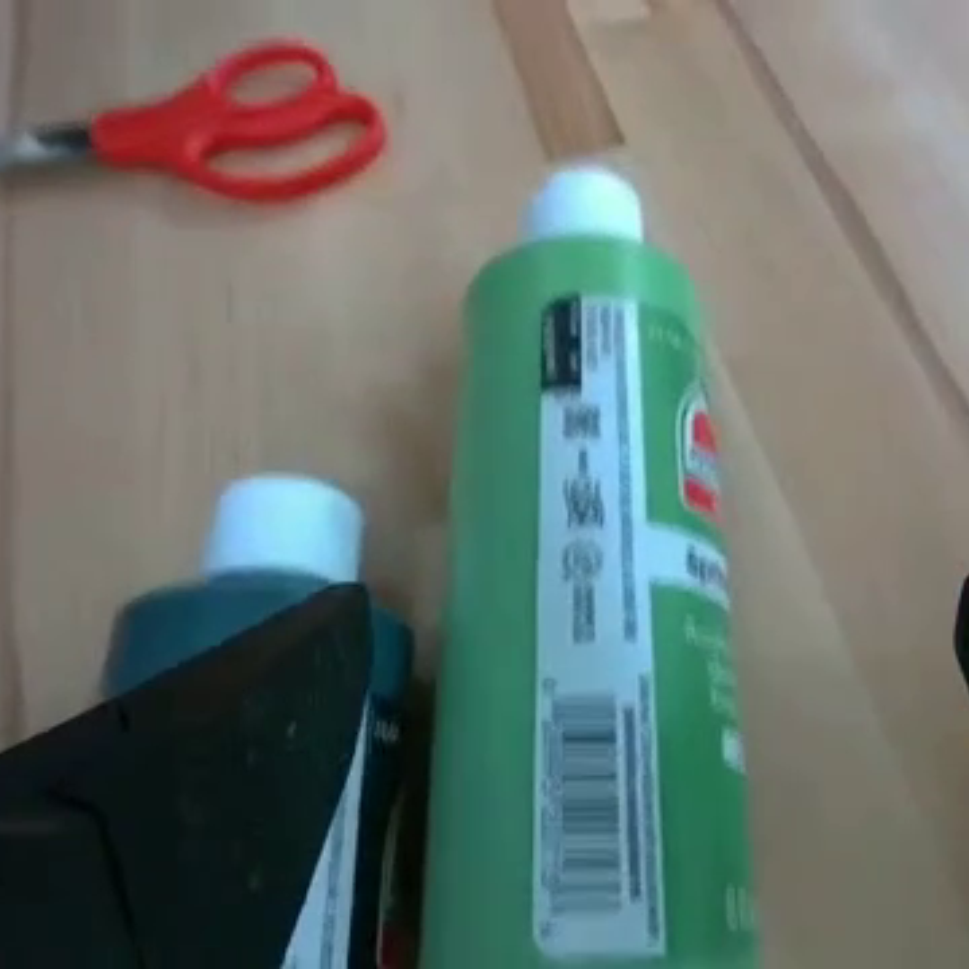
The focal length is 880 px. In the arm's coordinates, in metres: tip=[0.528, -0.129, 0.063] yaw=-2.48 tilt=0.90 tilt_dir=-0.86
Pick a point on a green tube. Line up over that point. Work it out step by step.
Green tube: at (596, 620)
Going straight down, the gripper lands at: (689, 697)
Error right in the image ≈ -0.013 m
Error up in the image ≈ 0.010 m
Image right, in the arm's axes = (cos(yaw), sin(yaw)) = (cos(-2.48), sin(-2.48)) = (-0.789, -0.614)
Image up, in the arm's axes = (-sin(yaw), cos(yaw)) = (0.614, -0.789)
Move = error right × image right + error up × image up = -0.013 × (-0.789, -0.614) + 0.010 × (0.614, -0.789) = (0.016, 0.000) m
Goal = tip + move = (0.528, -0.129) + (0.016, 0.000) = (0.544, -0.129) m
Distance to move = √(0.016² + 0.000²) = 0.016 m
Already lined up (within 0.02 m)? 0.016 < 0.02, so yes
